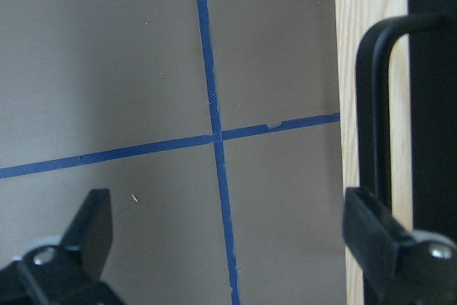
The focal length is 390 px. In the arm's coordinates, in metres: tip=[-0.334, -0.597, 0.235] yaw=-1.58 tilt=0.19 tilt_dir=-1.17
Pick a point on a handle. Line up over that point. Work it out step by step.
Handle: at (378, 114)
Where the gripper would land: (174, 115)
Gap right in the picture: about 0.072 m
Gap up in the picture: about 0.031 m
Picture right, in the arm's axes = (cos(yaw), sin(yaw)) = (cos(-1.58), sin(-1.58)) = (-0.009, -1.000)
Picture up, in the arm's axes = (-sin(yaw), cos(yaw)) = (1.000, -0.009)
Move = gap right * picture right + gap up * picture up = 0.072 * (-0.009, -1.000) + 0.031 * (1.000, -0.009) = (0.030, -0.072) m
Target = tip + move = (-0.334, -0.597) + (0.030, -0.072) = (-0.304, -0.669) m
Distance to move = sqrt(0.030^2 + (-0.072)^2) = 0.078 m
Already lined up (within 0.02 m)? 0.078 >= 0.02, so no
